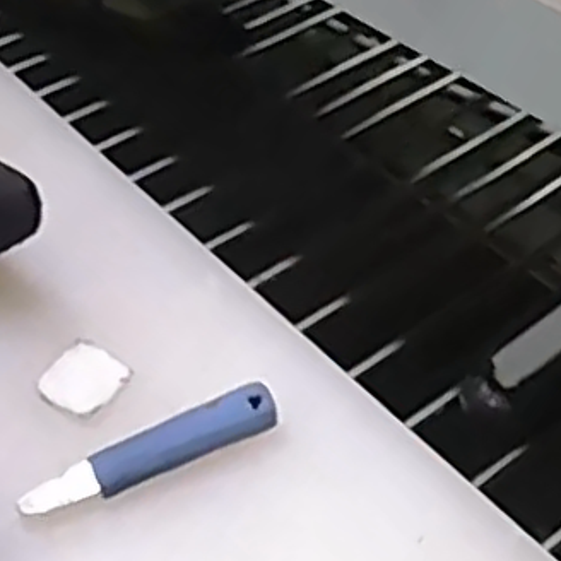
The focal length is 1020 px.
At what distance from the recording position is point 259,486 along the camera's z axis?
0.608 metres

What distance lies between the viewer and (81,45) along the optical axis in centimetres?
106.6

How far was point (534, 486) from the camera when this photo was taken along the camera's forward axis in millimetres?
651

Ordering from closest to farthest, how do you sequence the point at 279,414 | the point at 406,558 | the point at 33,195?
1. the point at 406,558
2. the point at 279,414
3. the point at 33,195

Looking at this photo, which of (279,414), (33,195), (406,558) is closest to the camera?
(406,558)

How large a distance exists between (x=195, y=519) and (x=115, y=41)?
61.2 centimetres

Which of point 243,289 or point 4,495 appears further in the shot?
point 243,289

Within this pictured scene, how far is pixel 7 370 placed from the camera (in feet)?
2.214

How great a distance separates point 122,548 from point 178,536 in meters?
0.032

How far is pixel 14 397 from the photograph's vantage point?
662mm

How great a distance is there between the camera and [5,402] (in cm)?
65.6

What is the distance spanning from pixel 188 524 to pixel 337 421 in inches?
4.30

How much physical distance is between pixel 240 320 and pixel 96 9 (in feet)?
1.569

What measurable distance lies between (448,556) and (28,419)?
27.2 centimetres

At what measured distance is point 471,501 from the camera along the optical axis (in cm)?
59.1

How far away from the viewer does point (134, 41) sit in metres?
1.058

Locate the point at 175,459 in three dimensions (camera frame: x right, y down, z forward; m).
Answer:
(-0.062, 0.107, 0.617)

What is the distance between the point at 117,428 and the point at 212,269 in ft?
0.497

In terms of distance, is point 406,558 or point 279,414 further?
point 279,414

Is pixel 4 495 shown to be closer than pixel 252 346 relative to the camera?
Yes

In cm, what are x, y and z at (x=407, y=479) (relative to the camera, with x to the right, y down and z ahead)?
(7.6, 11.8, 59.9)

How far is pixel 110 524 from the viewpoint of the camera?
0.601m

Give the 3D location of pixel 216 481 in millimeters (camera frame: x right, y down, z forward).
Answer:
(-38, 120, 616)
